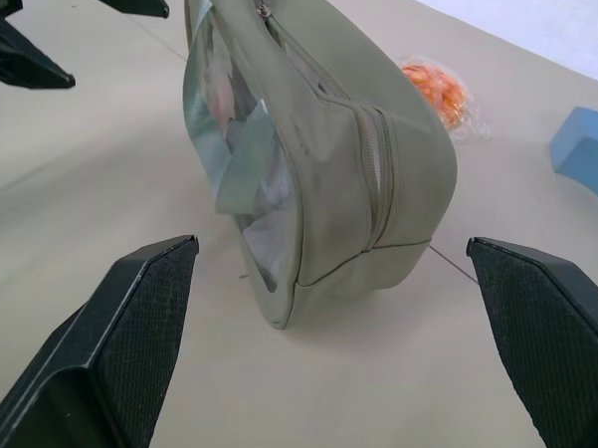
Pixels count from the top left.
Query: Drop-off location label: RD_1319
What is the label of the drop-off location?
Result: RD_1319
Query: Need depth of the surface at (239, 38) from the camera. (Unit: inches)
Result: I'd say 7.5 in.
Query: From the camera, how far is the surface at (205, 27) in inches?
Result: Its depth is about 9.5 in.
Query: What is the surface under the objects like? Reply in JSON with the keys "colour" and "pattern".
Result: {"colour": "pale beige", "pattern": "mostly plain with thin dark lines"}
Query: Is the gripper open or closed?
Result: Open
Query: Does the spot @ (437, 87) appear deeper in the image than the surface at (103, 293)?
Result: yes
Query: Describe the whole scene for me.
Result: A grey-green zippered bag with a clear side panel is in the middle of a pale surface, with a strap running across the panel. Behind it are something orange in clear plastic wrapping and, at the right edge, a light blue object. Dark gripper fingers reach in from the lower left and right, and more dark pointed parts show at the upper left.
